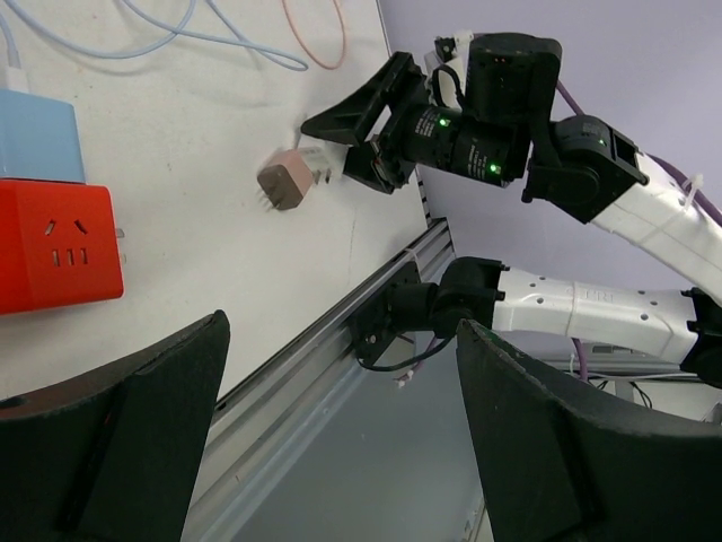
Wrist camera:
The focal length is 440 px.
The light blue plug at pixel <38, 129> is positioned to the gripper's left.
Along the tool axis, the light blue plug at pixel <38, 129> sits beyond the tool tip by 0.105 m.
